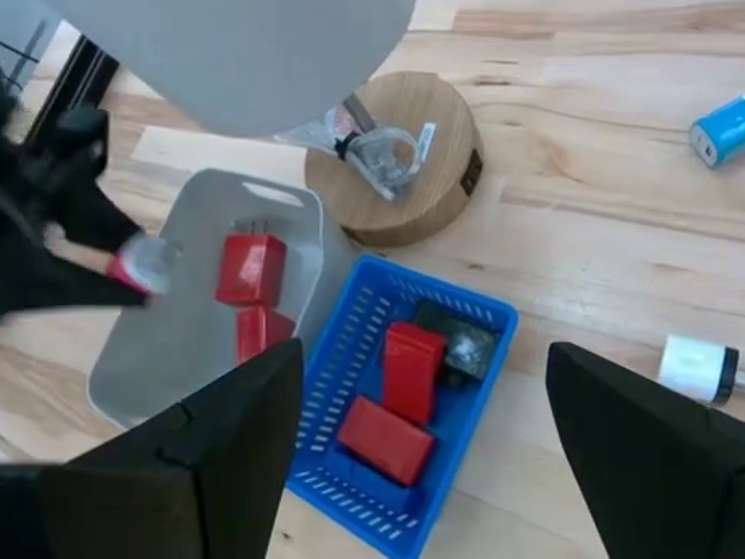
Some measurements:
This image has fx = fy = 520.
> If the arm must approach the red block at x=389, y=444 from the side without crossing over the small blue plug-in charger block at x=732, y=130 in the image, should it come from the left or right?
left
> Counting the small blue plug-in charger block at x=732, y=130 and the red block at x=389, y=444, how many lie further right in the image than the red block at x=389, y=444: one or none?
one
